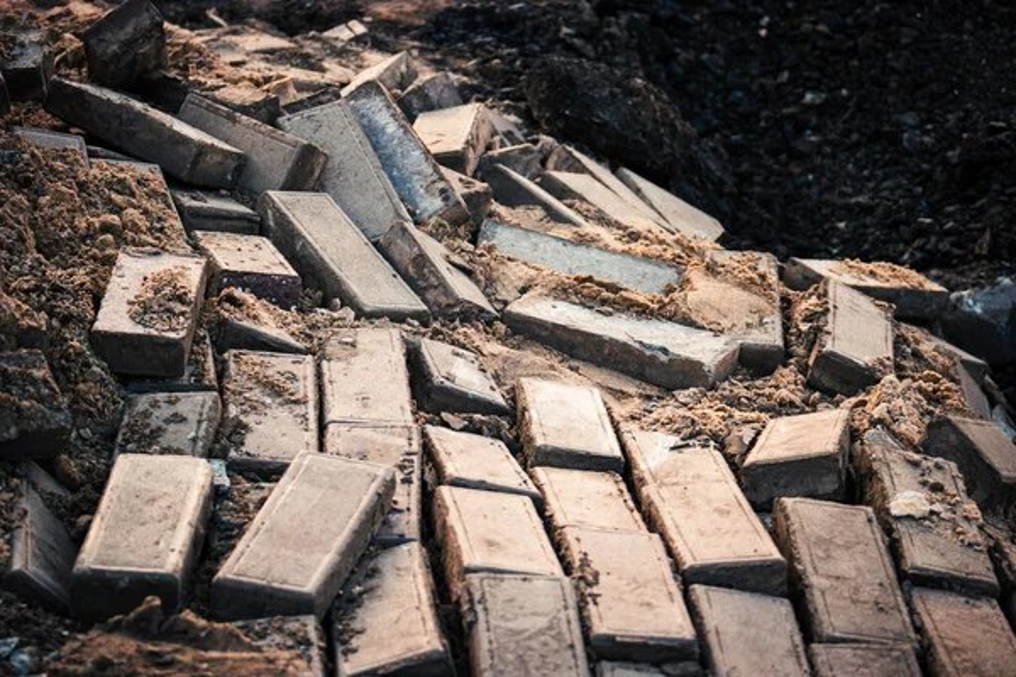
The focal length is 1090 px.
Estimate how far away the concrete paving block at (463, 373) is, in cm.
420.3
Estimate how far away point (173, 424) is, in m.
3.582
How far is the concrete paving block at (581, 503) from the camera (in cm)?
371.5
